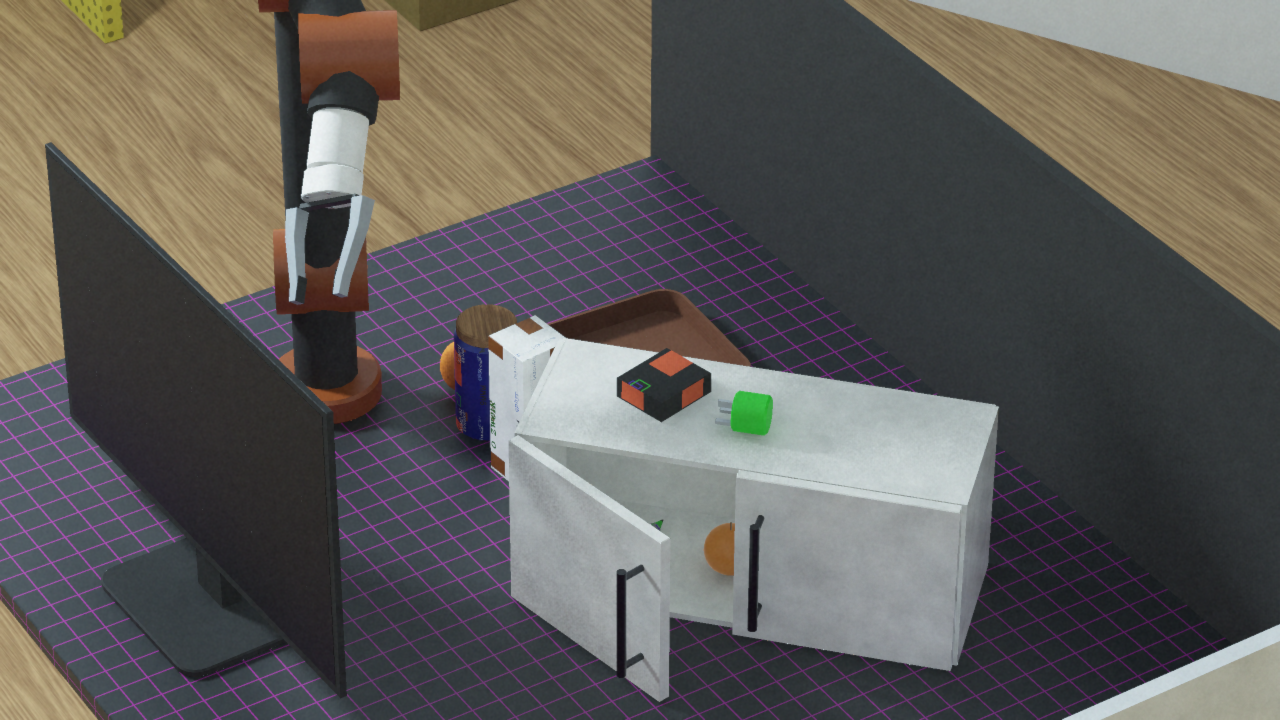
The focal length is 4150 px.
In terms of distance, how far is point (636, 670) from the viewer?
4.552m

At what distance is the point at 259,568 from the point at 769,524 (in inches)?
21.92

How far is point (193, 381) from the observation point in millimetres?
4480

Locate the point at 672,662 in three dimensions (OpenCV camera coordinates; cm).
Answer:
(3.6, 33.5, 460.1)

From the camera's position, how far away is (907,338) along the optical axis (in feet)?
16.516

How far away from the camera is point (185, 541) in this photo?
475.8cm

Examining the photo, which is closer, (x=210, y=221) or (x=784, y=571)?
(x=784, y=571)

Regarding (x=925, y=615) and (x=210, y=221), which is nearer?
(x=925, y=615)

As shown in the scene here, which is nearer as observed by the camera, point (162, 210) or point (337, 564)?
point (337, 564)

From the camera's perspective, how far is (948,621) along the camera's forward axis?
454.8 cm

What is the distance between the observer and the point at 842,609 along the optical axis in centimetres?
457.6

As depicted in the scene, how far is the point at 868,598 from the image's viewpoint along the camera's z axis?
4.558 m

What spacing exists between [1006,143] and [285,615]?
97.9cm

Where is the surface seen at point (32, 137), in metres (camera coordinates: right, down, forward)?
(-1.053, -0.386, 7.199)

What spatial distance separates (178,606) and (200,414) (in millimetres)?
278

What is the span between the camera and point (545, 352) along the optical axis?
475.4 cm

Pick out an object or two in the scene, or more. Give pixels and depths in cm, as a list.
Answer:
- plug [747,412]: 454.5 cm

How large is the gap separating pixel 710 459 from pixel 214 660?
1.945ft
